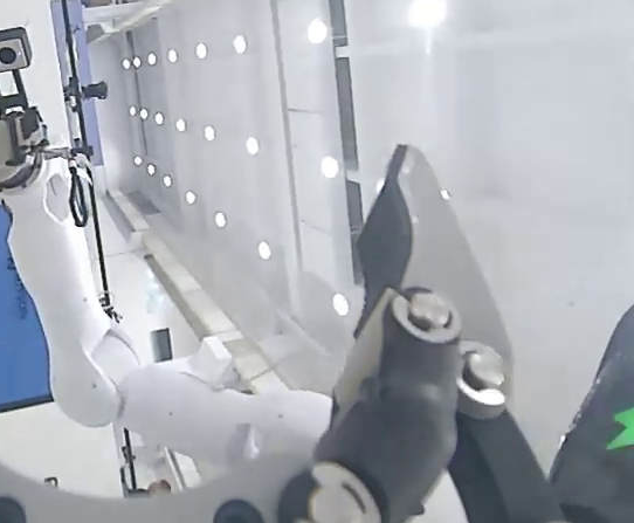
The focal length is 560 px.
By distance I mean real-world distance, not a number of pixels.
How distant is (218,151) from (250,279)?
5.891 ft

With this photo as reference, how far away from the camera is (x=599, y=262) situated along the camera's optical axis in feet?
17.824

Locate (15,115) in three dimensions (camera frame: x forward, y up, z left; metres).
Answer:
(0.432, 0.119, 0.253)

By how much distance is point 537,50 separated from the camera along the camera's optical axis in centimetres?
523.8

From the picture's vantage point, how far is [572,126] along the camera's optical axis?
17.328 ft

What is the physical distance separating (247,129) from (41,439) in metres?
4.914

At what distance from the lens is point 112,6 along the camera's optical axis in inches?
258.01

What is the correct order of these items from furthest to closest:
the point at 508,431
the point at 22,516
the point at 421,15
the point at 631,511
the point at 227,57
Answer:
the point at 227,57 > the point at 421,15 > the point at 631,511 > the point at 508,431 > the point at 22,516

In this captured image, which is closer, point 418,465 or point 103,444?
point 418,465

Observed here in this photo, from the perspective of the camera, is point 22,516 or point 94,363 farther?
point 94,363

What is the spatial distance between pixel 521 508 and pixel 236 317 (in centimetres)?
795.3

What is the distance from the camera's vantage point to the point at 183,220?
27.202ft

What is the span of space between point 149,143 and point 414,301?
825.6cm

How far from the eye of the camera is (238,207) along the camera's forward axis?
7845 millimetres

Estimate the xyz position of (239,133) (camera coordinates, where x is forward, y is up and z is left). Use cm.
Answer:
(740.2, 163.1, 94.1)

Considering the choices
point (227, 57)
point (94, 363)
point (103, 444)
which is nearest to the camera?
point (94, 363)

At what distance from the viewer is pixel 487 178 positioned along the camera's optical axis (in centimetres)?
586.4

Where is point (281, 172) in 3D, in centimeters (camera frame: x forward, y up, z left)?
(714.4, 106.7, 39.3)

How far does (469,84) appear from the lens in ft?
18.593

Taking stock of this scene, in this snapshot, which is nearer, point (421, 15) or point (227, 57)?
point (421, 15)

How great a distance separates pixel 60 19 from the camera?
276.2 centimetres

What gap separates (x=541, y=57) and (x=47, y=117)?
13.923 ft
